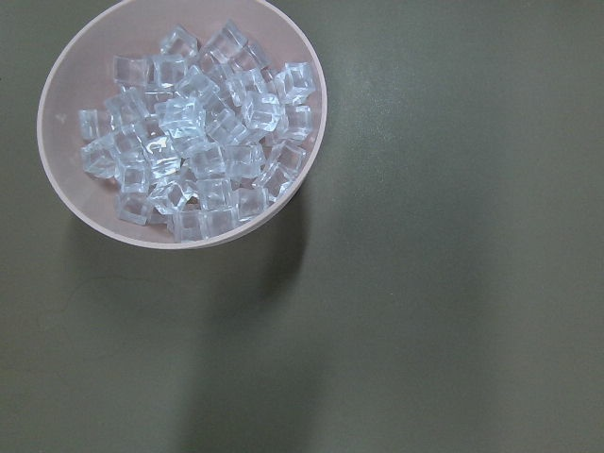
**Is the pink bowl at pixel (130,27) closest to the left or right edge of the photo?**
Left.

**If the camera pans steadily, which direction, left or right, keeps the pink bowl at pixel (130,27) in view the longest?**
Left.

